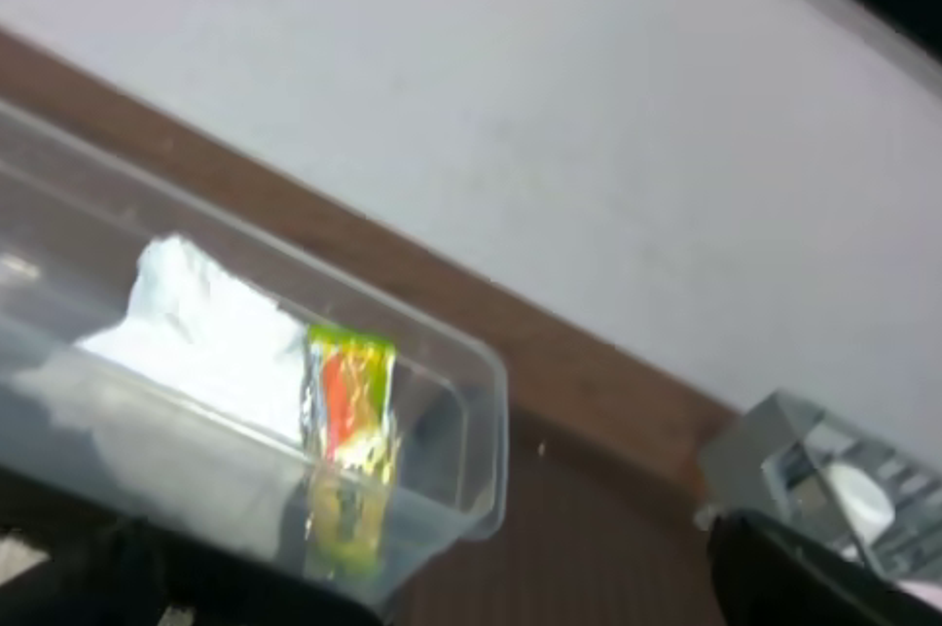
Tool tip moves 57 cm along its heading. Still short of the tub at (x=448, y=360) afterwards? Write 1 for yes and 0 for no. 0
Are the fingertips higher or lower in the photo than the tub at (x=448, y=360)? lower
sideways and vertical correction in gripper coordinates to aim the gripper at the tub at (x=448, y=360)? right by 1.0 cm, then down by 11.5 cm
